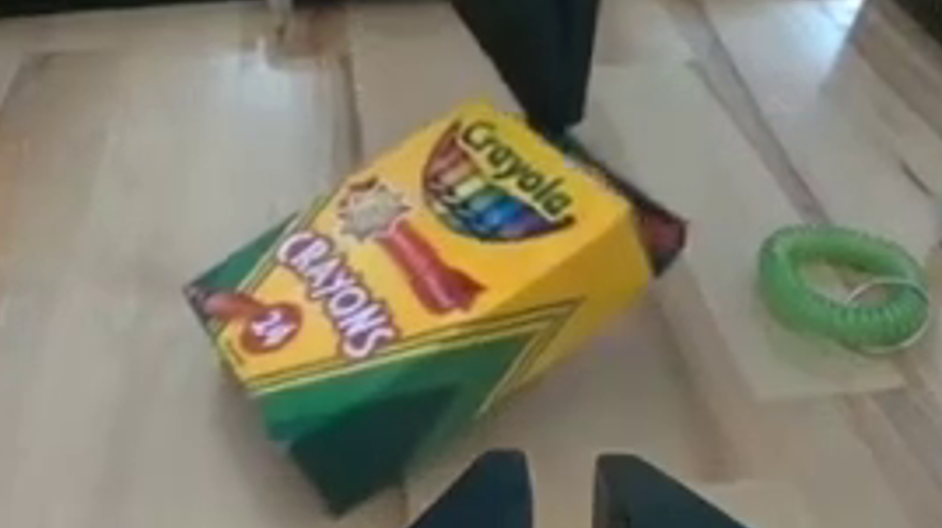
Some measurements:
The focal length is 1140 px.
Is the width of the box at 474,253 above 20cm?
No
